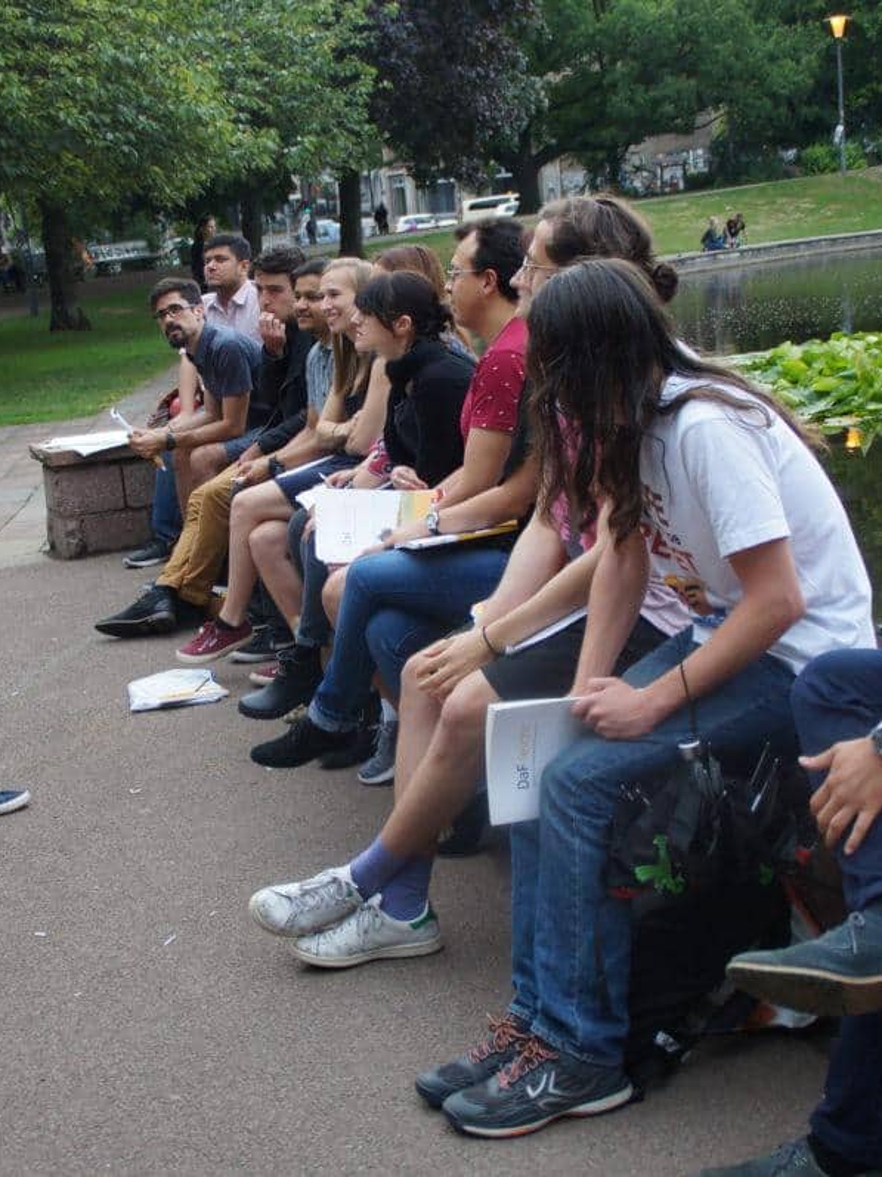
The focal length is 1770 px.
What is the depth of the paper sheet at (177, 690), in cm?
578.1
